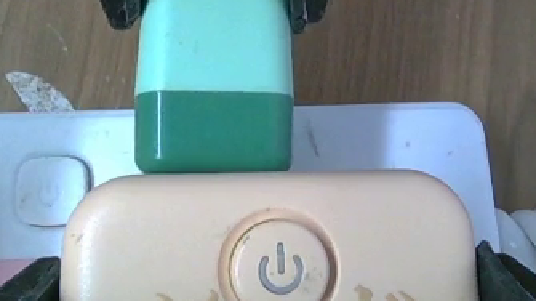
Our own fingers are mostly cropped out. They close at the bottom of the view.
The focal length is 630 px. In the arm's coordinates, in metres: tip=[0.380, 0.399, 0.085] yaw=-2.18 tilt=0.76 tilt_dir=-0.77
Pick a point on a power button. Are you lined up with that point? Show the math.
Power button: at (280, 274)
Spot straight below the gripper: (274, 292)
Gap right in the picture: about -0.001 m
Gap up in the picture: about 0.004 m
Picture right, in the arm's axes = (cos(yaw), sin(yaw)) = (cos(-2.18), sin(-2.18)) = (-0.572, -0.820)
Picture up, in the arm's axes = (-sin(yaw), cos(yaw)) = (0.820, -0.572)
Move = gap right * picture right + gap up * picture up = -0.001 * (-0.572, -0.820) + 0.004 * (0.820, -0.572) = (0.004, -0.001) m
Target = tip + move = (0.380, 0.399) + (0.004, -0.001) = (0.384, 0.398) m
Distance to move = sqrt(0.004^2 + (-0.001)^2) = 0.004 m
Lined up (within 0.02 m)? 0.004 < 0.02, so yes
